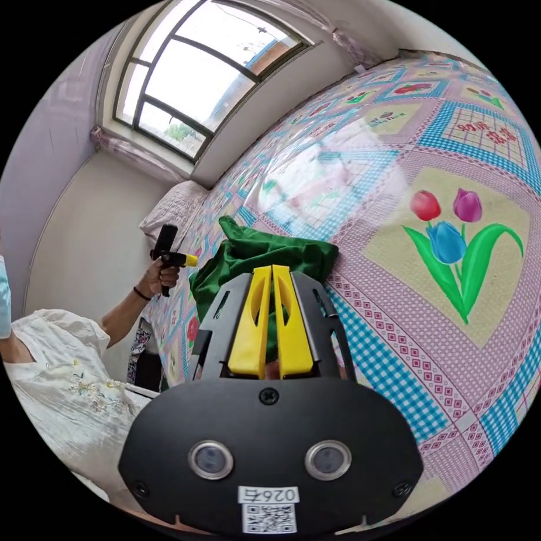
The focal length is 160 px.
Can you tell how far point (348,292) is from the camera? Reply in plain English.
7.4 inches or so.
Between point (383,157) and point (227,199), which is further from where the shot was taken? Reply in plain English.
The more distant is point (227,199).
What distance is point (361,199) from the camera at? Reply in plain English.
Roughly 8.8 inches.
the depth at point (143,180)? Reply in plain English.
Its depth is about 71.9 inches.
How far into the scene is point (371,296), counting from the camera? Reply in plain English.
Point (371,296) sits about 6.4 inches away.
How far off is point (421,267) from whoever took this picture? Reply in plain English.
Approximately 5.0 inches.
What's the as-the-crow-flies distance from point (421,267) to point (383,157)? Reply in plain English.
About 8.7 inches apart.
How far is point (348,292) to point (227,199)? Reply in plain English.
The distance is about 37.1 inches.
